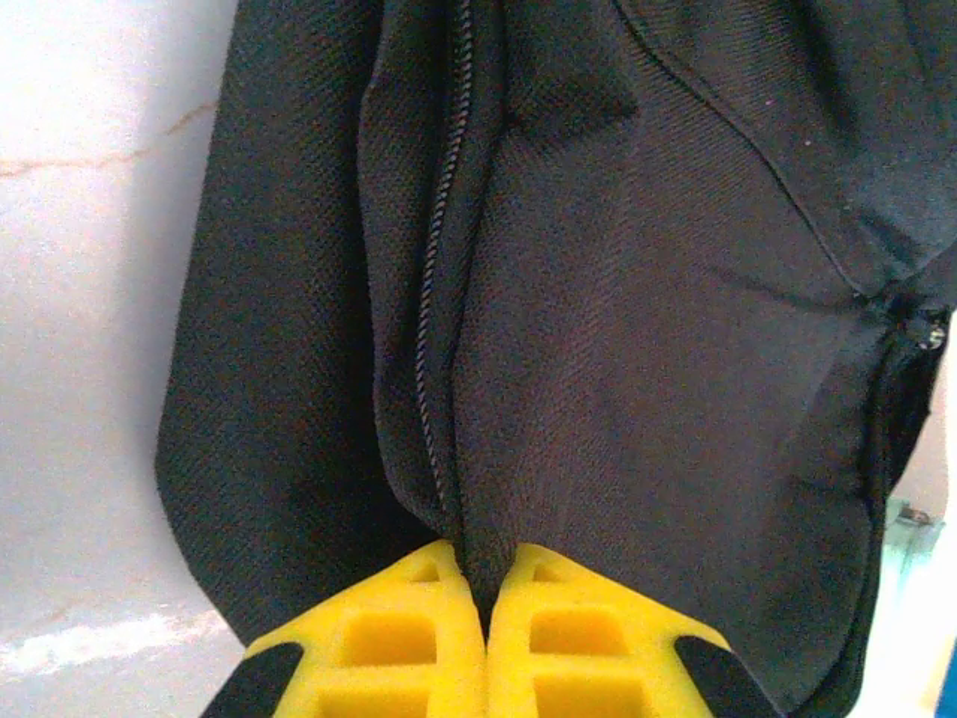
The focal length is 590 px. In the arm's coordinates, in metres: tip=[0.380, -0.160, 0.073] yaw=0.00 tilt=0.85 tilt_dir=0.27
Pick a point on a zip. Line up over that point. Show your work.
Zip: pixel (459, 93)
Spot straight below the gripper: (384, 514)
Gap right in the picture ≈ 0.013 m
Gap up in the picture ≈ 0.074 m
Picture right, in the arm's axes = (cos(yaw), sin(yaw)) = (cos(0.00), sin(0.00)) = (1.000, 0.000)
Picture up, in the arm's axes = (-sin(yaw), cos(yaw)) = (0.000, 1.000)
Move = gap right · picture right + gap up · picture up = 0.013 · (1.000, 0.000) + 0.074 · (0.000, 1.000) = (0.013, 0.074) m
New position = tip + move = (0.380, -0.160) + (0.013, 0.074) = (0.393, -0.086) m
Distance to move = √(0.013² + 0.074²) = 0.075 m
Lined up before moving (within 0.02 m)? 0.075 ≥ 0.02, so no
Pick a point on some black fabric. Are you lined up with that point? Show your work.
Black fabric: pixel (407, 210)
Spot straight below the gripper: (384, 514)
Gap right in the picture ≈ 0.003 m
Gap up in the picture ≈ 0.056 m
Picture right, in the arm's axes = (cos(yaw), sin(yaw)) = (cos(0.00), sin(0.00)) = (1.000, 0.000)
Picture up, in the arm's axes = (-sin(yaw), cos(yaw)) = (0.000, 1.000)
Move = gap right · picture right + gap up · picture up = 0.003 · (1.000, 0.000) + 0.056 · (0.000, 1.000) = (0.003, 0.056) m
New position = tip + move = (0.380, -0.160) + (0.003, 0.056) = (0.383, -0.104) m
Distance to move = √(0.003² + 0.056²) = 0.056 m
Lined up (within 0.02 m)? 0.056 ≥ 0.02, so no
